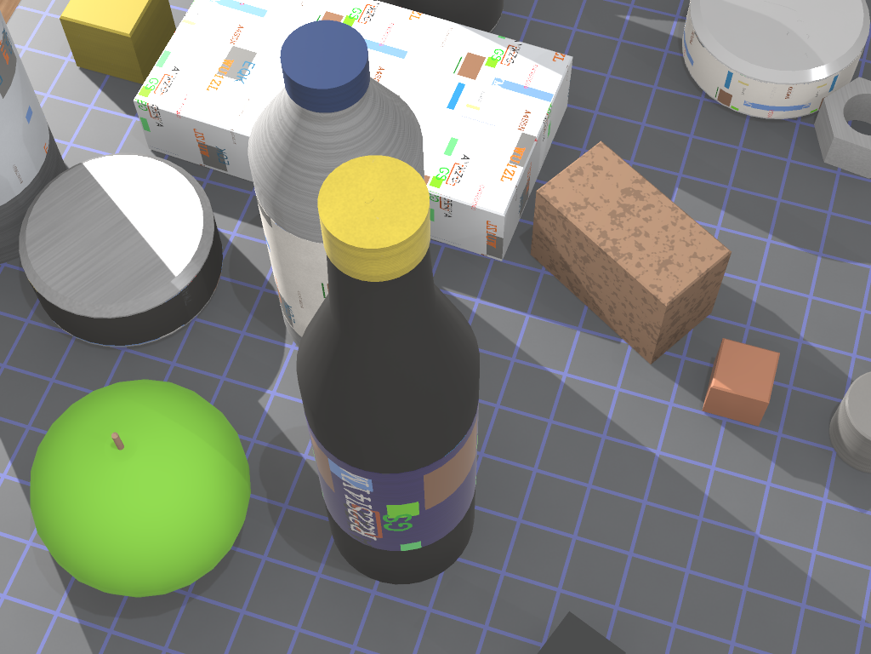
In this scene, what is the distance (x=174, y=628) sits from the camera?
550 millimetres

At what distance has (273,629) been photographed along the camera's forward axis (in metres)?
0.549

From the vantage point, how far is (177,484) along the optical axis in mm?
502

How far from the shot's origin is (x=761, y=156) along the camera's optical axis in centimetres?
65.7

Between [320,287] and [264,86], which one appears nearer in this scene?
[320,287]

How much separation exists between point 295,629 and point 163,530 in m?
0.080

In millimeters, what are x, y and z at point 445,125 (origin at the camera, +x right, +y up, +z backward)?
(4, 90, -620)

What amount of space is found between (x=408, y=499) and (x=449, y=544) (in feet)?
0.218

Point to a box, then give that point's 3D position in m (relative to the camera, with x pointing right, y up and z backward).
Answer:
[627,251], at (0.079, 0.031, -0.570)

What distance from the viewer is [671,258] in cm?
56.8

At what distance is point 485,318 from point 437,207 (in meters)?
0.054

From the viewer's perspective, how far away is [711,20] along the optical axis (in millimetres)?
652

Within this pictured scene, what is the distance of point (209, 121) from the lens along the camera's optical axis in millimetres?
622

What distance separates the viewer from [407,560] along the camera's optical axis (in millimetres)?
533

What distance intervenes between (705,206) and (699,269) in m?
0.086

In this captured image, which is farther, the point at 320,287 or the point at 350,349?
the point at 320,287

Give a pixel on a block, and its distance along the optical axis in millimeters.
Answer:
(118, 35), 651 millimeters

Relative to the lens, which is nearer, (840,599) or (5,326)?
(840,599)

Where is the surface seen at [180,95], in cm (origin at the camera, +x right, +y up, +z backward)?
(-11.6, 10.5, -62.9)
